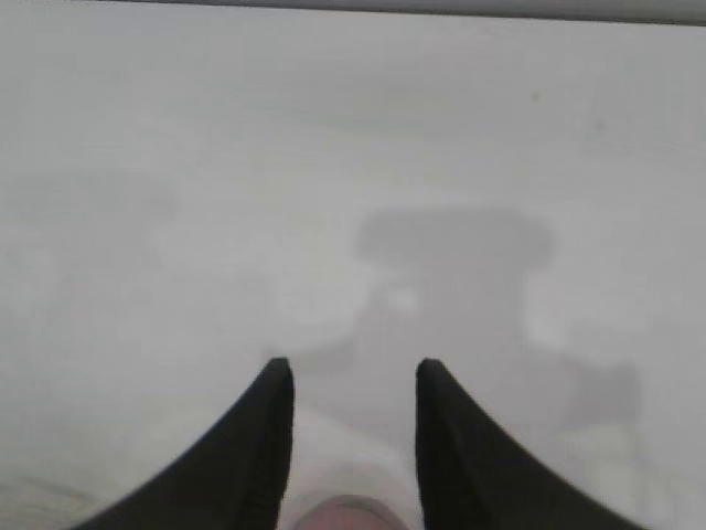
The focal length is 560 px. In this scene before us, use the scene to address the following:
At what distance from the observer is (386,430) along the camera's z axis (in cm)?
28.0

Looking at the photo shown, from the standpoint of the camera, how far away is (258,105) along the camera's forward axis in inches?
12.30

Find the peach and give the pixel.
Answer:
(343, 517)

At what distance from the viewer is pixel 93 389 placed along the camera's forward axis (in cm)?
30.9

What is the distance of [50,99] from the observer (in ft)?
1.106

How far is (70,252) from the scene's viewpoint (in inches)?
12.69

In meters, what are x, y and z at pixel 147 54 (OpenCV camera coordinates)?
(-0.123, -0.117, 0.336)

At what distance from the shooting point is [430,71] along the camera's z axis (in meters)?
0.305

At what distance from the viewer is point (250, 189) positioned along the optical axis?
1.005ft

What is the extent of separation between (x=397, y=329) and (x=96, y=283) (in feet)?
0.559

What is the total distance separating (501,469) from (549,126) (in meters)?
0.236

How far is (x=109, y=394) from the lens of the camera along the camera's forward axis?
12.09 inches

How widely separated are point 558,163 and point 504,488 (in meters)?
0.232

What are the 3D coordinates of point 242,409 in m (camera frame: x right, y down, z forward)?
(-0.020, 0.027, 0.097)

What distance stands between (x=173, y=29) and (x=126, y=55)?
0.105ft
